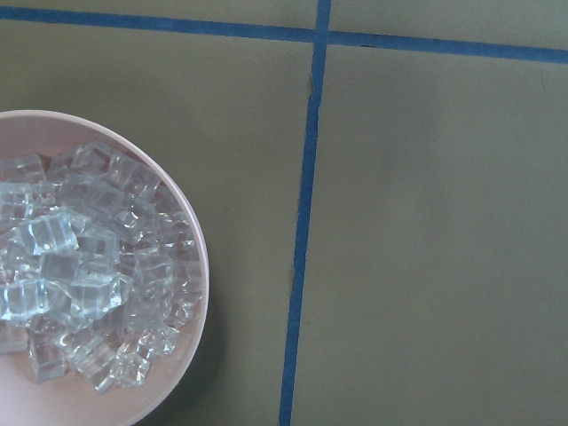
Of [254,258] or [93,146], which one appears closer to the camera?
[93,146]

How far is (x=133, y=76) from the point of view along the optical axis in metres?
0.325

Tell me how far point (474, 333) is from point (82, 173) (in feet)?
1.055

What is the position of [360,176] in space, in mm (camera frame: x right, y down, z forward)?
(60, -28, 325)

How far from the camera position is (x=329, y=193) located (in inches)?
12.87

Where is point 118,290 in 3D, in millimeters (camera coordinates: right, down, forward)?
(-115, 55, 284)

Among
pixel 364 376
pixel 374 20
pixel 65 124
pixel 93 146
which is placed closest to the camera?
pixel 65 124

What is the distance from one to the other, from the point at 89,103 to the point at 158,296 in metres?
0.167

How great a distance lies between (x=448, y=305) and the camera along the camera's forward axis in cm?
33.1

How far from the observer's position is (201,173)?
0.328 meters

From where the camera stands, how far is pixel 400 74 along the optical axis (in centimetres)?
31.8

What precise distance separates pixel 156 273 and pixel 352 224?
153 mm

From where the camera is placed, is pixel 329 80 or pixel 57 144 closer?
pixel 57 144

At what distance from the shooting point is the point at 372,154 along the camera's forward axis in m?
0.323

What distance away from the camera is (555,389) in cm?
33.3

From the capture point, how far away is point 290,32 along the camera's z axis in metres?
0.318

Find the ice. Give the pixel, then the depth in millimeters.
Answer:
(80, 283), 283 millimeters

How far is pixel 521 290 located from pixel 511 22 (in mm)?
209
